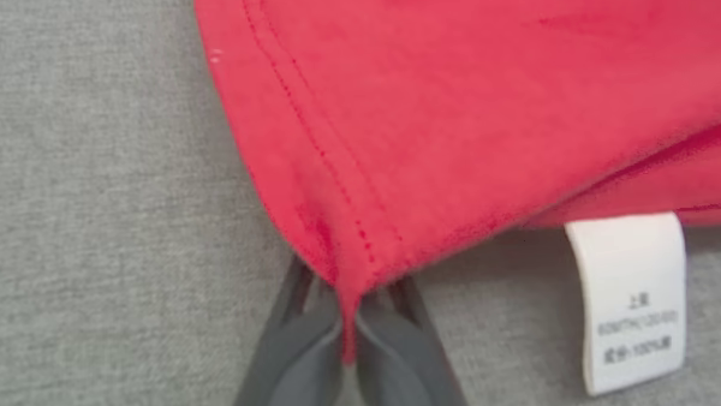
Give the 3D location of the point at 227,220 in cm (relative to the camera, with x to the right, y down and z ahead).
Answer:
(-2.9, 0.4, 13.1)

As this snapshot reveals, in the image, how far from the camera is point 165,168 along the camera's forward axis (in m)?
0.139

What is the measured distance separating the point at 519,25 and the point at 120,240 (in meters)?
0.112

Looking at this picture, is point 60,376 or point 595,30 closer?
point 60,376

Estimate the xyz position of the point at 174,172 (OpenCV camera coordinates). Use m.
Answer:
(-0.043, -0.007, 0.138)

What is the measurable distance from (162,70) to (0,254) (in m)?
0.065

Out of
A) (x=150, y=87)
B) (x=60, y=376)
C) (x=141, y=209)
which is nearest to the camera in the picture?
(x=60, y=376)

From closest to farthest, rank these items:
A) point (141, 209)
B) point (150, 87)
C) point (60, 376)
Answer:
1. point (60, 376)
2. point (141, 209)
3. point (150, 87)

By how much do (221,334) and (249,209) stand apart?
0.031m

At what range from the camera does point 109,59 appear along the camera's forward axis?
0.164 meters

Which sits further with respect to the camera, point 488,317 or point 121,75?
point 121,75

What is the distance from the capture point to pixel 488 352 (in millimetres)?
118

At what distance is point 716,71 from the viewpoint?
0.474 ft

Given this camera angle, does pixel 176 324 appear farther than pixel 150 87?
No

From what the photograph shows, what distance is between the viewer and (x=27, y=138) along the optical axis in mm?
142

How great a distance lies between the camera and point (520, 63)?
0.474 feet

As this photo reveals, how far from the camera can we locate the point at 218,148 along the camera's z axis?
145 mm

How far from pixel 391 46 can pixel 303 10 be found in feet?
0.091

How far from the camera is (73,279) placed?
11.9 centimetres

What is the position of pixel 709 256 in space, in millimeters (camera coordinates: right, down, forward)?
(82, 13, 139)

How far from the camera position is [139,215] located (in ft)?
0.426

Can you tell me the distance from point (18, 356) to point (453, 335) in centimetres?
8.2

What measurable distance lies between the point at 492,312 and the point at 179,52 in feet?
0.367
